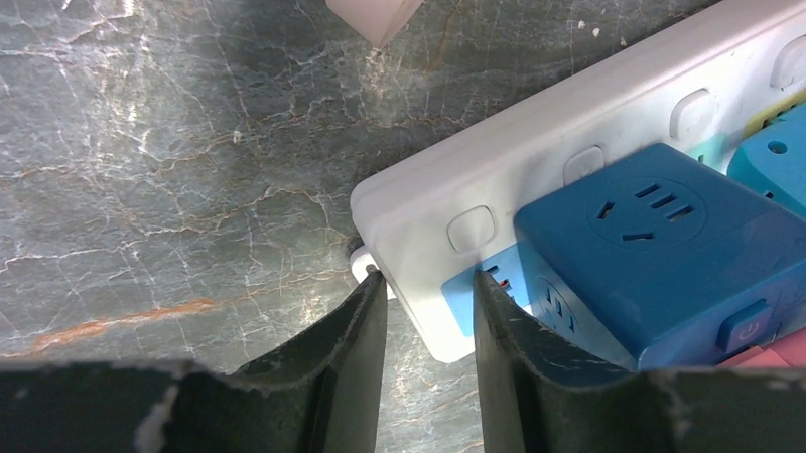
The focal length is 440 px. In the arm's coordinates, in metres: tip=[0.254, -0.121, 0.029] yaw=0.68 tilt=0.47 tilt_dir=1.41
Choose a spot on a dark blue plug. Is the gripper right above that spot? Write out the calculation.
Dark blue plug: at (683, 270)
Where the gripper would land: (428, 281)
Offset right in the picture: about 0.049 m
Offset up in the picture: about 0.029 m
Picture right, in the arm's axes = (cos(yaw), sin(yaw)) = (cos(0.68), sin(0.68)) = (0.778, 0.629)
Picture up, in the arm's axes = (-sin(yaw), cos(yaw)) = (-0.629, 0.778)
Move = offset right * picture right + offset up * picture up = 0.049 * (0.778, 0.629) + 0.029 * (-0.629, 0.778) = (0.020, 0.053) m
New position = tip + move = (0.254, -0.121) + (0.020, 0.053) = (0.274, -0.068) m
Length of the move = sqrt(0.020^2 + 0.053^2) = 0.057 m
Lined up (within 0.02 m)? 0.057 >= 0.02, so no
